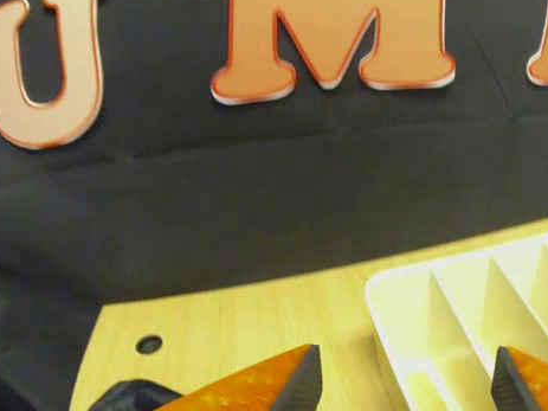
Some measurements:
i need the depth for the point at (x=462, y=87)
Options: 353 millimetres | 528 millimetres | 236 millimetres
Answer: 528 millimetres
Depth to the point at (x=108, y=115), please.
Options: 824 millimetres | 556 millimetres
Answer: 556 millimetres
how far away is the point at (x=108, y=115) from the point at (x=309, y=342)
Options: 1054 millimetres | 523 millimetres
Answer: 523 millimetres
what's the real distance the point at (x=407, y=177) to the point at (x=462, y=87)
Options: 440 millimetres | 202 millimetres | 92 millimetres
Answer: 202 millimetres
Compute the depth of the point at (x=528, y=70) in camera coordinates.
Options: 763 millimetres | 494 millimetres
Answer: 494 millimetres
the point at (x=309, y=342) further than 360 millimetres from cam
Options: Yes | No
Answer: Yes
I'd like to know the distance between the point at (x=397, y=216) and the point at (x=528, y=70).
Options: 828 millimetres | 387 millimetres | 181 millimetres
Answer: 387 millimetres
